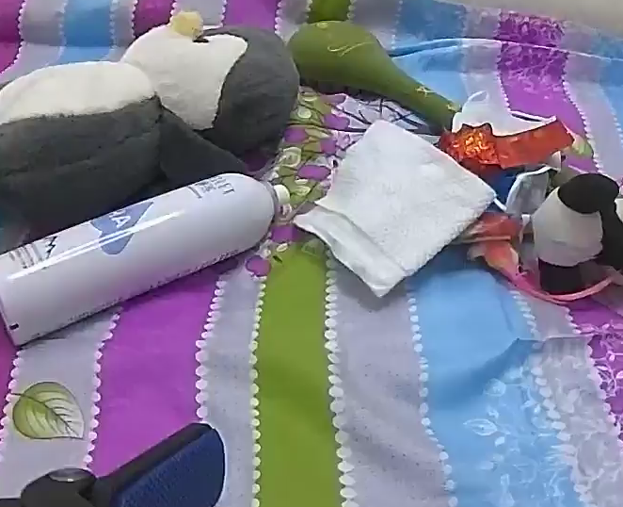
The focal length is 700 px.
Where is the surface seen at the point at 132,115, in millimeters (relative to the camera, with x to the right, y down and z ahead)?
(-139, -104, 522)

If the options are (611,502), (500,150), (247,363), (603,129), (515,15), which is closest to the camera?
(611,502)

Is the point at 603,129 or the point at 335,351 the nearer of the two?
the point at 335,351

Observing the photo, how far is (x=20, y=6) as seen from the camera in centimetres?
79.2

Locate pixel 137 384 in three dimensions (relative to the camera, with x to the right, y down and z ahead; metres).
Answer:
(-0.108, 0.078, 0.419)

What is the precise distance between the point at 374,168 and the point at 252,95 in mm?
120

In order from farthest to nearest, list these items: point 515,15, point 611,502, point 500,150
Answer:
point 515,15, point 500,150, point 611,502

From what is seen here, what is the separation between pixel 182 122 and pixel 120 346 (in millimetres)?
195

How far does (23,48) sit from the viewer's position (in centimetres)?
80.1

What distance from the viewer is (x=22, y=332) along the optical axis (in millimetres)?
432

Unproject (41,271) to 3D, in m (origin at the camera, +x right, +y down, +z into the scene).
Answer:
(-0.177, 0.011, 0.437)

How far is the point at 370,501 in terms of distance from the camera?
1.187ft

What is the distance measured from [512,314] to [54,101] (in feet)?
1.209

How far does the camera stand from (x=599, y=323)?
18.53 inches

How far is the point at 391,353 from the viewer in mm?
445

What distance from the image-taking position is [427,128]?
0.664 meters

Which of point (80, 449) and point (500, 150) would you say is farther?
point (500, 150)

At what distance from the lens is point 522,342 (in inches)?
17.27

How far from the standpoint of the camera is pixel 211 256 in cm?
50.8

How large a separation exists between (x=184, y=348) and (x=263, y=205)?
13.5 cm

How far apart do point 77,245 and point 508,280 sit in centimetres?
30.8

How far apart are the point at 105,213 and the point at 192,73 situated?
5.16 inches

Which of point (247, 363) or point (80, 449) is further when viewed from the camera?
point (247, 363)
